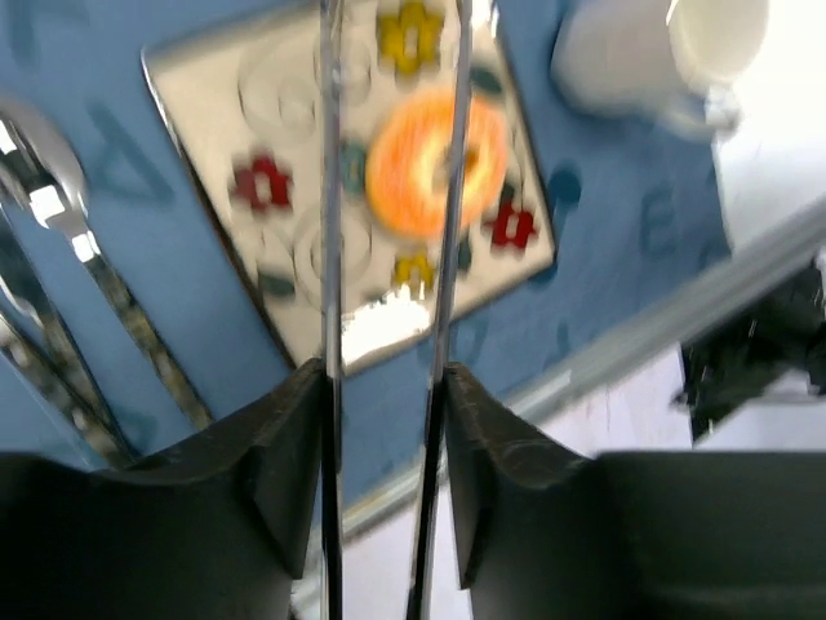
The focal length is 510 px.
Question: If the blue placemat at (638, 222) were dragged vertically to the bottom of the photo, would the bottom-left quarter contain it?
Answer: no

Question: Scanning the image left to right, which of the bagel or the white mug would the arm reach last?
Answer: the white mug

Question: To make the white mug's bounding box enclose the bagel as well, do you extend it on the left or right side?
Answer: left

